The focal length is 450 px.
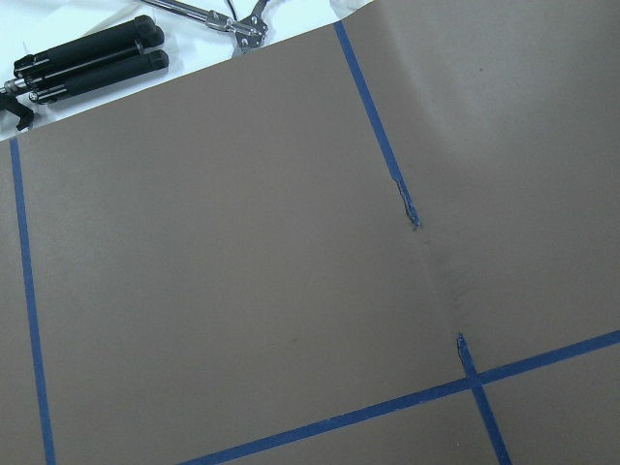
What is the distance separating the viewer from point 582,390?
1.261ft

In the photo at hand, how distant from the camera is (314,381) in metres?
0.419

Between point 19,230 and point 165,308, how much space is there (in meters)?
0.200

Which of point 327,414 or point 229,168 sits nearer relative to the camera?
point 327,414

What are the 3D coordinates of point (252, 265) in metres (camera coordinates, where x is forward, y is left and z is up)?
(0.455, 0.059, -0.031)

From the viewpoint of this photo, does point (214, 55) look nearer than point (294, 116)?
No

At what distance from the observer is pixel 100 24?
0.681 meters

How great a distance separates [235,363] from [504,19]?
17.84 inches

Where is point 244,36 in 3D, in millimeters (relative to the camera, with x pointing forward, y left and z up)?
(626, 92, 276)

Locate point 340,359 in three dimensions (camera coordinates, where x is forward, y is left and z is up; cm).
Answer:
(42.0, -2.8, -11.6)

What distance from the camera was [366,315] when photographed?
0.427 metres

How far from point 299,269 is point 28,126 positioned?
489 mm

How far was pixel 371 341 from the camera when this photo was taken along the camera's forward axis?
1.379ft

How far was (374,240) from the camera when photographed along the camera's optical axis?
44.3 centimetres

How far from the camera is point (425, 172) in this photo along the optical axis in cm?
45.2

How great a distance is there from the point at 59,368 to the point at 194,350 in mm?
144

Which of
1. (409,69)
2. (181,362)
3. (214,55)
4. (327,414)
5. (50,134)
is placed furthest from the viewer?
(214,55)

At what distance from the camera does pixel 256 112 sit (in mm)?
497

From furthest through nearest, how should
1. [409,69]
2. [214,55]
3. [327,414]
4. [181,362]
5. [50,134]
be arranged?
[214,55] > [50,134] > [409,69] > [181,362] > [327,414]

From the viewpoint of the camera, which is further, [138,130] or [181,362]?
[138,130]

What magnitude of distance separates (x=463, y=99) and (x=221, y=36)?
1.211 ft

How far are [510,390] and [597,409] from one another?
0.232 feet

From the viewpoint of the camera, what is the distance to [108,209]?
0.494 m
